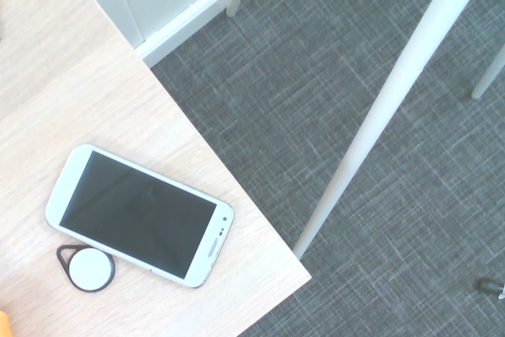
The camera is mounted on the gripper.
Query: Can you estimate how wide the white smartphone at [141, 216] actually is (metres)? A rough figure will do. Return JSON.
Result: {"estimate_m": 0.07}
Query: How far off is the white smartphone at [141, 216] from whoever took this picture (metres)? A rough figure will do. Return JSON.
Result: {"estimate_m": 0.43}
